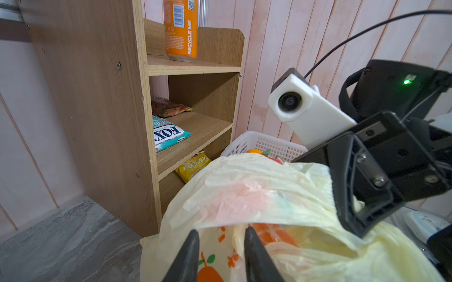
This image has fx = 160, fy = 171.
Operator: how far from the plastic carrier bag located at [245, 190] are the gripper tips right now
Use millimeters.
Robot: Around 31 millimetres to the plastic carrier bag located at [245, 190].
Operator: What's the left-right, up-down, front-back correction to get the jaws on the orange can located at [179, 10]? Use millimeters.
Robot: Go 70 millimetres left, 164 millimetres up and 294 millimetres forward.
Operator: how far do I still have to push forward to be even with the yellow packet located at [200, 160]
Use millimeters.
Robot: Close to 388 millimetres.
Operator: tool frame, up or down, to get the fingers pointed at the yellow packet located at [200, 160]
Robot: In the gripper's own frame, the vertical direction toward the yellow packet located at [200, 160] is down.
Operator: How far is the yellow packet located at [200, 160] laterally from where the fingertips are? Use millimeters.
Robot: Should be 64 millimetres left.
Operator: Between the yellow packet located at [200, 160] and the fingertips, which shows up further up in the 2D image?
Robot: In the 2D image, the yellow packet located at [200, 160] appears further up.
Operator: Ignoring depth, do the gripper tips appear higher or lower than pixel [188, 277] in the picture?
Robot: The gripper tips are higher in the picture.
